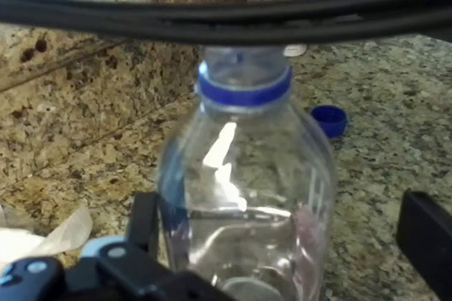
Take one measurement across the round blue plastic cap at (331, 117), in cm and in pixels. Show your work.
Real span ≈ 3.1 cm
Edges: (322, 105), (343, 133)
Apparent span = √((343 - 322)² + (133 - 105)²) = 35 px
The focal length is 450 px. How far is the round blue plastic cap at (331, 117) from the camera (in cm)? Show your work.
Depth = focal length × real span / apparent span = 450 × 3.1 / 35 = 39.9 cm
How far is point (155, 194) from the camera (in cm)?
15.3
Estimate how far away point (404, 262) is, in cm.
28.6
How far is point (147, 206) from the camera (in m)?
0.144
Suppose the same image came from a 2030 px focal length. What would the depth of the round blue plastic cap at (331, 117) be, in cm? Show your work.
Depth = focal length × real span / apparent span = 2030 × 3.1 / 35 = 179.8 cm
